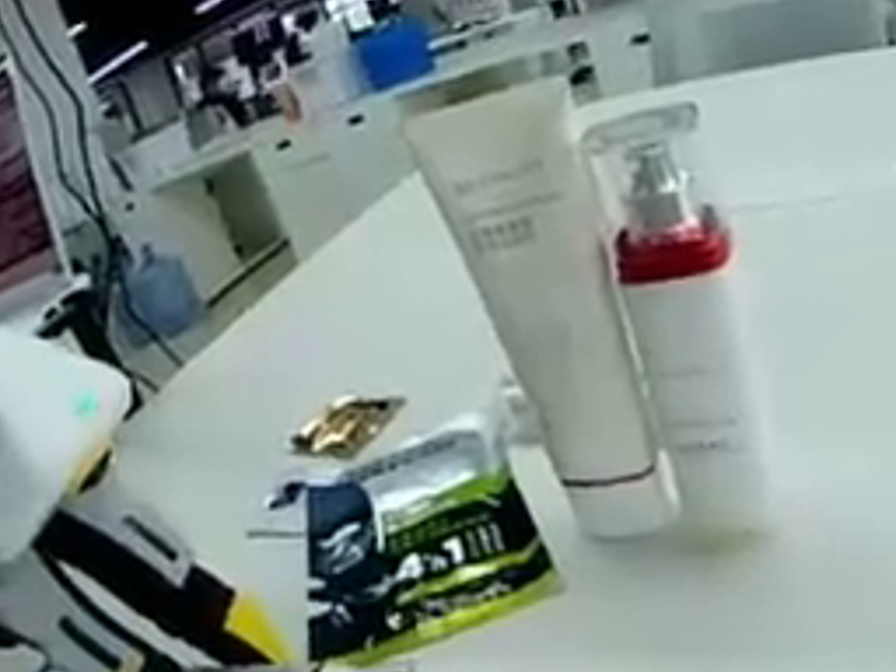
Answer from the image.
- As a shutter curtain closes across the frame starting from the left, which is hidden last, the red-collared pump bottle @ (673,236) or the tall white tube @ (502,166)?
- the red-collared pump bottle
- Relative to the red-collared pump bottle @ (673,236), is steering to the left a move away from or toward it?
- away from
